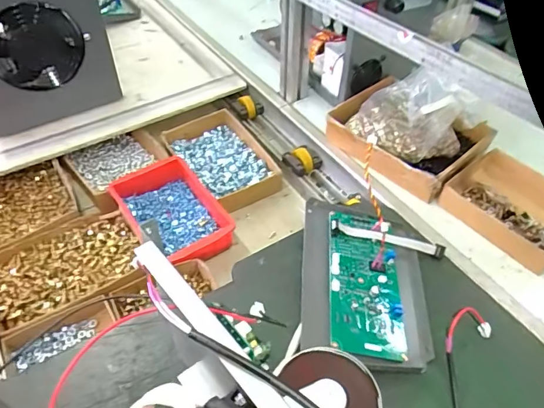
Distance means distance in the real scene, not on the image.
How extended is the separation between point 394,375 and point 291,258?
192mm

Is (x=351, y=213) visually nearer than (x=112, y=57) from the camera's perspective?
Yes

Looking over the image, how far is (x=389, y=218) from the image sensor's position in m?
0.654

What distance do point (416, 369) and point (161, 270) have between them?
0.330 metres

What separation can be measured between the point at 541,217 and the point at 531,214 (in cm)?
1.5

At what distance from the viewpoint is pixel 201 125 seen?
88.3 cm

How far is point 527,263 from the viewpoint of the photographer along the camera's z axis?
624 mm

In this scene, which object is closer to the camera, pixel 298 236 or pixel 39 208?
pixel 298 236

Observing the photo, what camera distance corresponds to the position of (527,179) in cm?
70.1

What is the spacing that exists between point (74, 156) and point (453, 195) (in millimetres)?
667

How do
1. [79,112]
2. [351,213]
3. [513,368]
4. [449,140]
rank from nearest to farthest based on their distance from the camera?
[513,368]
[351,213]
[449,140]
[79,112]

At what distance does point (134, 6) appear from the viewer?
1.096 metres

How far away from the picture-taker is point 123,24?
104.9cm

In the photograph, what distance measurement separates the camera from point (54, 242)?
0.696m

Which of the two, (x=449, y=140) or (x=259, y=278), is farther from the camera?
(x=449, y=140)

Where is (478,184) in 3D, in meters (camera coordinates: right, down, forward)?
(0.322, -0.030, 0.708)

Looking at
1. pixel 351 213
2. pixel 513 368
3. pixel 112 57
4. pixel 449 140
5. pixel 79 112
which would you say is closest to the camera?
pixel 513 368

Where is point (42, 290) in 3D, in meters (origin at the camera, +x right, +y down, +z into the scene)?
(-0.321, 0.121, 0.637)

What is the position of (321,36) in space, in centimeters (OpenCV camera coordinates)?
(9.1, -31.0, 84.4)

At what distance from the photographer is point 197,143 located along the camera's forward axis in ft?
2.867

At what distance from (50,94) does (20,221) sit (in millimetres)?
225

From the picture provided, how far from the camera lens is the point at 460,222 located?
67.0cm

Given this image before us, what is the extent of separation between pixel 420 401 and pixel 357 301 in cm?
12.4
